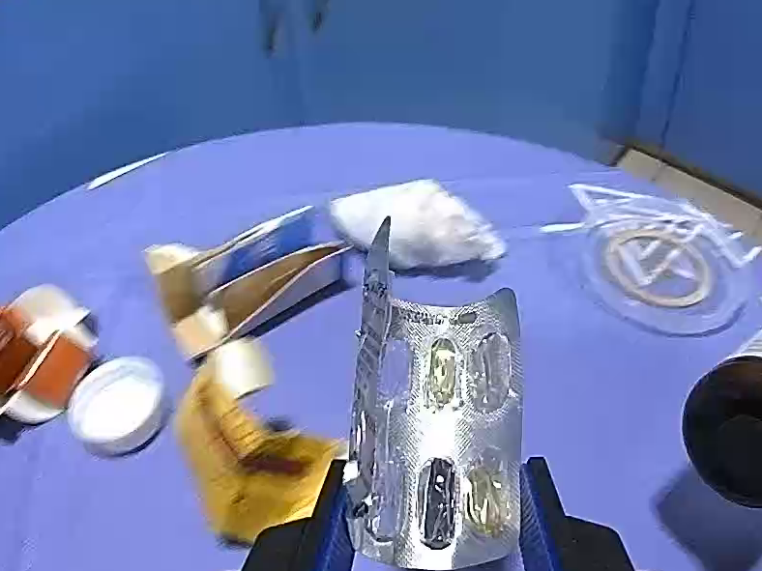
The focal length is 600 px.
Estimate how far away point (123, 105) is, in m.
0.395
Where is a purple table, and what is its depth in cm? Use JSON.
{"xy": [73, 570], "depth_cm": 17.0}
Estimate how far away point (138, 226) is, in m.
0.302
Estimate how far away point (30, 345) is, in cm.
21.5
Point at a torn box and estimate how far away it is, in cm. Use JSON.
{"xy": [256, 275], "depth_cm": 23.7}
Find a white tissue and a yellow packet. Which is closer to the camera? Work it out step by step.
White tissue: pixel (416, 222), depth ≈ 26.0 cm
Yellow packet: pixel (237, 454), depth ≈ 16.8 cm
Compare the depths: 16.8 < 26.0
Answer: yellow packet
